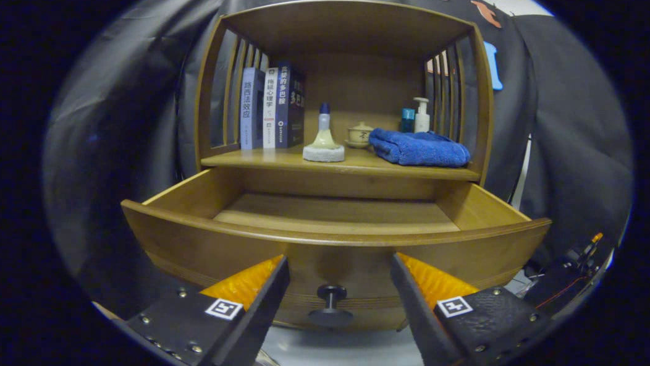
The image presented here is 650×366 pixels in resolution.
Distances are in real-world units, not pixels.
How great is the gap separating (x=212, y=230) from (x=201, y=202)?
0.723ft

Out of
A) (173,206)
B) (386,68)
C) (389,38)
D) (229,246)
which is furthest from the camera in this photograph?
(386,68)

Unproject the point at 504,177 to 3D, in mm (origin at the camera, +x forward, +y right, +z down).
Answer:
(638, 793, -27)

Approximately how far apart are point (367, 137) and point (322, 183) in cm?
19.0

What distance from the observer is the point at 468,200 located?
1.002 feet

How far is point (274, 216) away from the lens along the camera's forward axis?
1.267 ft

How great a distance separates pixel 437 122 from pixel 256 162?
1.565 feet

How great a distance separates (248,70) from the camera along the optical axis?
1.382 feet

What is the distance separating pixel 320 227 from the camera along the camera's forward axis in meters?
0.349

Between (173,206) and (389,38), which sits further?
(389,38)

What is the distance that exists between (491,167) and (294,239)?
879 mm

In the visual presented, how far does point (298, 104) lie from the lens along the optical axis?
1.777 feet

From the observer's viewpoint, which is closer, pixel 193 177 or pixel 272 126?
pixel 193 177

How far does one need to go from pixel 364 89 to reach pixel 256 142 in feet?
1.269

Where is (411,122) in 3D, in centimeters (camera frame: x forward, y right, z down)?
(51.9, 24.6, -20.2)

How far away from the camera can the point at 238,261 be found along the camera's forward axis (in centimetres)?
15.0

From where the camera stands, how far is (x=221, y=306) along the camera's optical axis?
0.067 m

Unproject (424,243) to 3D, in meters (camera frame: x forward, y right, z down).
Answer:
(0.133, 0.074, 0.053)

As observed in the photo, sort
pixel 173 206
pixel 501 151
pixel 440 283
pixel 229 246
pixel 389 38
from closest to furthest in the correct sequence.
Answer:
pixel 440 283
pixel 229 246
pixel 173 206
pixel 389 38
pixel 501 151

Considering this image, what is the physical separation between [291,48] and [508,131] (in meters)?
0.935

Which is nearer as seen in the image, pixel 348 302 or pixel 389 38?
pixel 348 302

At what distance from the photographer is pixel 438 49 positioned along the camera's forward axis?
0.385 m

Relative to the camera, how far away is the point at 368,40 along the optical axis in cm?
42.5
